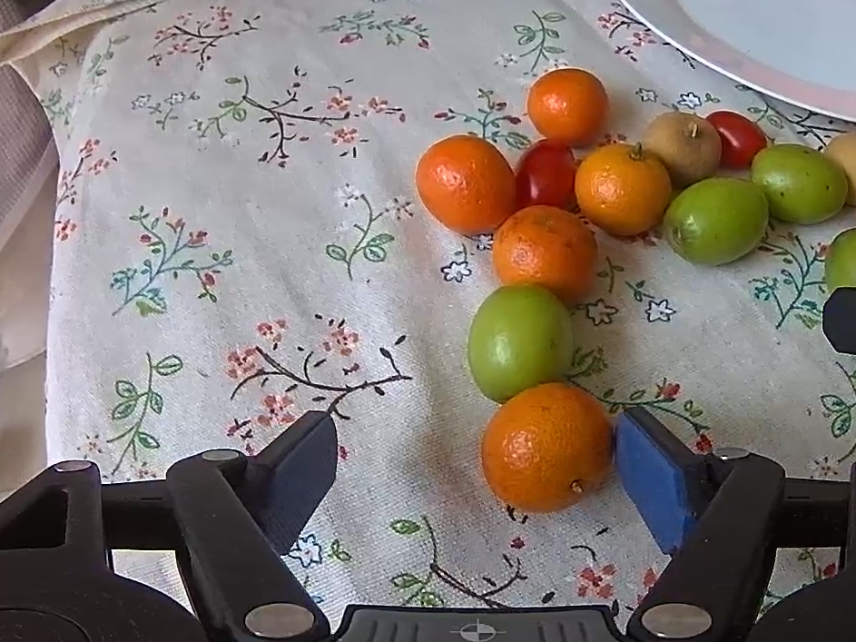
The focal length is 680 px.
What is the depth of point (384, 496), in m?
0.172
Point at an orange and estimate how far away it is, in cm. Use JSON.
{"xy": [547, 446], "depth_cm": 15.5}
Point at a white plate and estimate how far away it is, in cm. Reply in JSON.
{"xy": [774, 7], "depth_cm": 31.3}
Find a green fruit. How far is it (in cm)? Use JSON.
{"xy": [522, 339], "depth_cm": 17.6}
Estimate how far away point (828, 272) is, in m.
0.200
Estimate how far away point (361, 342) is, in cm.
20.4
